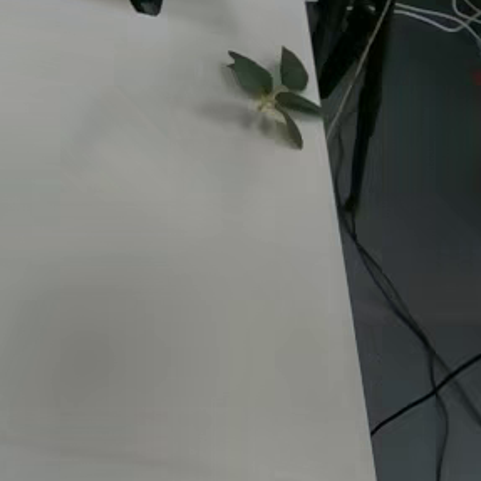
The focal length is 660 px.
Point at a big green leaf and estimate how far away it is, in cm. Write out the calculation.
Position in the image: (252, 77)
Opposite edges: (232, 65), (270, 90)
Size in the image = sqrt((270 - 232)^2 + (90 - 65)^2) = 45 px
Real size ≈ 4.3 cm
Depth = focal length * real size / size in the image = 660 * 4.3 / 45 = 63.1 cm
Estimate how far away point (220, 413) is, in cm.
36.8
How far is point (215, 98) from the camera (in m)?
0.572
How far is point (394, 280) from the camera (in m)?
1.710
